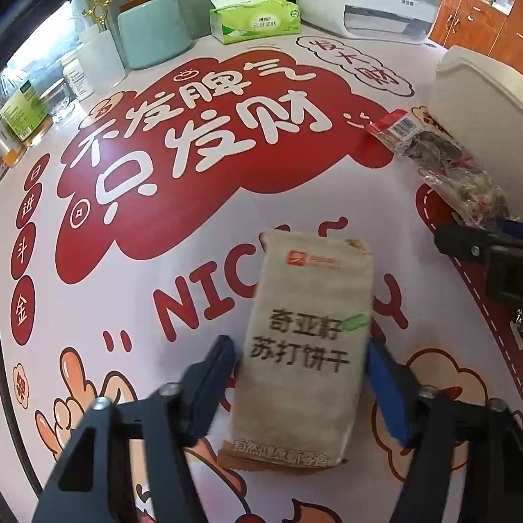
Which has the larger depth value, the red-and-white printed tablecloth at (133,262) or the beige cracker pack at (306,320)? the red-and-white printed tablecloth
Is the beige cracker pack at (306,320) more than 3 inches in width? no
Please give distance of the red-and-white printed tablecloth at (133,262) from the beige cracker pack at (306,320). 11.4 centimetres
